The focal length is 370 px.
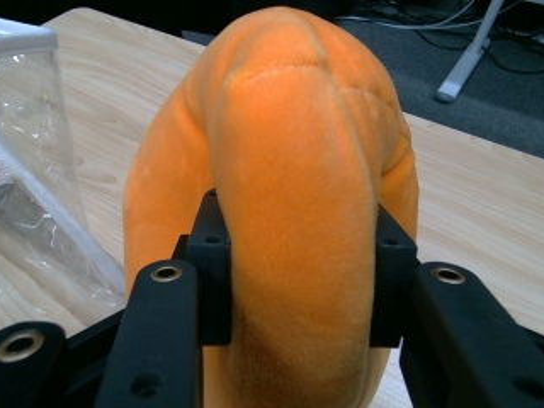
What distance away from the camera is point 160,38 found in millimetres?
512

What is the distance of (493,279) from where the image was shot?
28.7 cm

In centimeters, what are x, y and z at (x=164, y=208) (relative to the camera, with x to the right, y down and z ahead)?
(-3.7, 0.1, 12.6)

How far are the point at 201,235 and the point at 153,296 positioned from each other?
0.065 feet

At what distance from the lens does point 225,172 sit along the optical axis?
0.075m

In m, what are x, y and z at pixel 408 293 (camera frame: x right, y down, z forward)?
(0.028, 0.018, 0.076)

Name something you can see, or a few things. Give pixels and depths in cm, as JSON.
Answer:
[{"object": "pumpkin", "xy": [296, 170], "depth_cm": 6.9}]

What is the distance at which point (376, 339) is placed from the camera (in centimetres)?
8.2

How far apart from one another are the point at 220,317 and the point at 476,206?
315mm

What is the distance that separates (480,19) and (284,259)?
2017mm

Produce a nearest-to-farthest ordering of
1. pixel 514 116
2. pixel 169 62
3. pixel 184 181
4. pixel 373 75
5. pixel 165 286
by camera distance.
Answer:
pixel 165 286, pixel 373 75, pixel 184 181, pixel 169 62, pixel 514 116

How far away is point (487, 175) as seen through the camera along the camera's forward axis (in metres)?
0.350

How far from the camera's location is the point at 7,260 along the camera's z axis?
299 mm

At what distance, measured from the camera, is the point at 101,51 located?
1.619 ft

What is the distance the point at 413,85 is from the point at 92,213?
142.4 cm

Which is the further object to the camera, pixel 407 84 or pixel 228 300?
pixel 407 84

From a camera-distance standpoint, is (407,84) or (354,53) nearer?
(354,53)

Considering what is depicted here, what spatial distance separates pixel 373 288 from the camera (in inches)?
2.96
